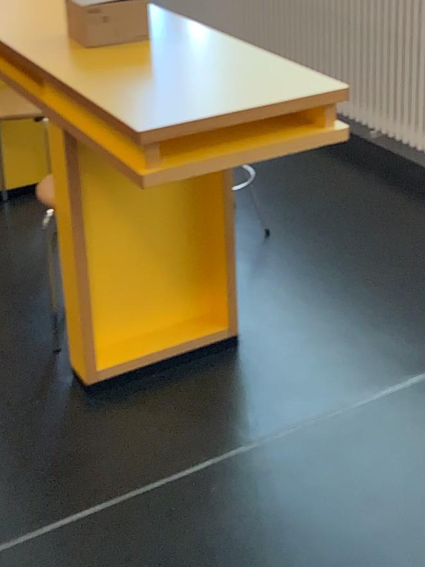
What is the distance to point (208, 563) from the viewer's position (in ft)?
7.21

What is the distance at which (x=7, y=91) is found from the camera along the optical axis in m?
3.68

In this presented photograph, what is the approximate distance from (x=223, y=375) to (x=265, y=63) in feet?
3.02

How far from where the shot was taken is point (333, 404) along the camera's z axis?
2.66 meters

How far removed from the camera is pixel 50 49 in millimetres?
2537

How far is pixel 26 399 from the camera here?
274 centimetres

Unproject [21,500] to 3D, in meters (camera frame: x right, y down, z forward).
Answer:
(-0.43, 0.48, 2.39)

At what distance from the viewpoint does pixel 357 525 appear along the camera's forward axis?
227cm

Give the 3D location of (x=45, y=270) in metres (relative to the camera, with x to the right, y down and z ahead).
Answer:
(-0.55, -0.05, 3.38)

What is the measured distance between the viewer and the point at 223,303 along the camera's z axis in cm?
297

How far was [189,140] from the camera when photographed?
6.73 feet

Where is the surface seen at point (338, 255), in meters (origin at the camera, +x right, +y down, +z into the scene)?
(0.42, -0.09, 3.39)

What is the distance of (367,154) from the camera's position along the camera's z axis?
13.6 feet
